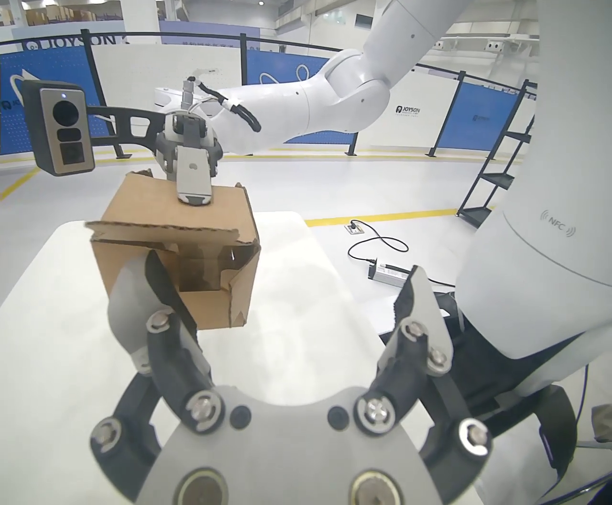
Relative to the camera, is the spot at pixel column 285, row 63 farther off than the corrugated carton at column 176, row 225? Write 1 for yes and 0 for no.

1

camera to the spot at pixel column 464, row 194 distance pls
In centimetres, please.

Approximately 244.7 centimetres.

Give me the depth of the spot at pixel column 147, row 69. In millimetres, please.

Approximately 2112 millimetres.

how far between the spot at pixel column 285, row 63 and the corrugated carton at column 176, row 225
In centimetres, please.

Approximately 304.7 centimetres.

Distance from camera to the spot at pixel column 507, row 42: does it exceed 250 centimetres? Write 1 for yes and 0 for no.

1

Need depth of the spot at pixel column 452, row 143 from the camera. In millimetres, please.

Approximately 3419 millimetres.

